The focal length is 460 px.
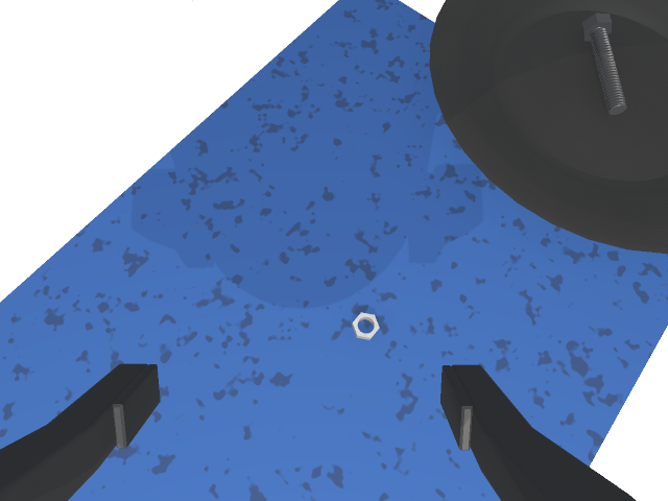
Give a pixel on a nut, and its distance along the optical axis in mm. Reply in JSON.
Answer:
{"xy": [371, 319], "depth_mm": 188}

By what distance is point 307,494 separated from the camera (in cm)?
16.9

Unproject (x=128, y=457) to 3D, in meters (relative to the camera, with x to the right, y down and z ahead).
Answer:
(-0.076, 0.077, 0.171)

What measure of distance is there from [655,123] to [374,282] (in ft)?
0.534

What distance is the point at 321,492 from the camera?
0.555 ft

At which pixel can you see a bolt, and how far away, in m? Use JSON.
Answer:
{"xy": [604, 61], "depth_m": 0.228}

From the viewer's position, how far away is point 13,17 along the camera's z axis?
0.243 m

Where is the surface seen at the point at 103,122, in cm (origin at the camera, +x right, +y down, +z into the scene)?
(-11.1, -6.2, 22.2)

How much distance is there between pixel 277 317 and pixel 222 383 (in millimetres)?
33

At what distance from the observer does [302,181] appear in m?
0.213

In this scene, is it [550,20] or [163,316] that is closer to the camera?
[163,316]

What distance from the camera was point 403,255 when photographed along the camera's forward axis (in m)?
0.202

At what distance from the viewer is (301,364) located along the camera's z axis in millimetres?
185

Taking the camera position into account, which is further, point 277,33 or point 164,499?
point 277,33

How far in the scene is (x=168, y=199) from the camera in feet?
0.682

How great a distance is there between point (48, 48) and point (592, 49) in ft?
0.927

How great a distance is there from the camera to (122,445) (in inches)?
3.95

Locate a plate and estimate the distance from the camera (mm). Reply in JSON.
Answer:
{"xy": [557, 112], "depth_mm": 227}

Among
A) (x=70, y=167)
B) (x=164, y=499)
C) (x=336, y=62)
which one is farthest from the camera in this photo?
(x=336, y=62)

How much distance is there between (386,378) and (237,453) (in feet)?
0.209
